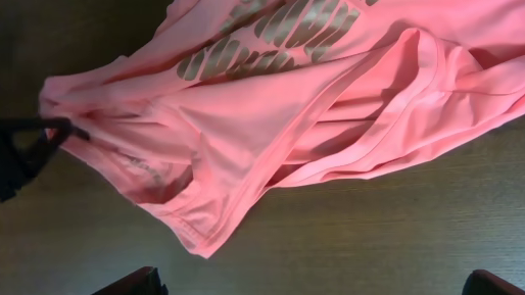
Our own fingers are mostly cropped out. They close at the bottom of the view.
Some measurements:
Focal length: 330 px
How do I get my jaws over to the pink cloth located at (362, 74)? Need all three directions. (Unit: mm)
right 42 mm, up 22 mm, forward 229 mm
